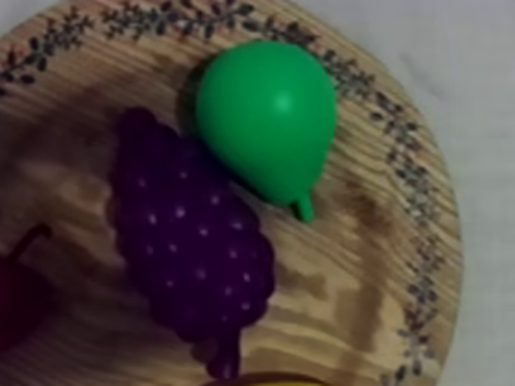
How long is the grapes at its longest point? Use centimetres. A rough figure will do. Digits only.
11
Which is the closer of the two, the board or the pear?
pear
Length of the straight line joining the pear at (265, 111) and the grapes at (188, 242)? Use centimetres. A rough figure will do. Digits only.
7
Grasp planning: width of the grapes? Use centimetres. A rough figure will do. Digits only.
7
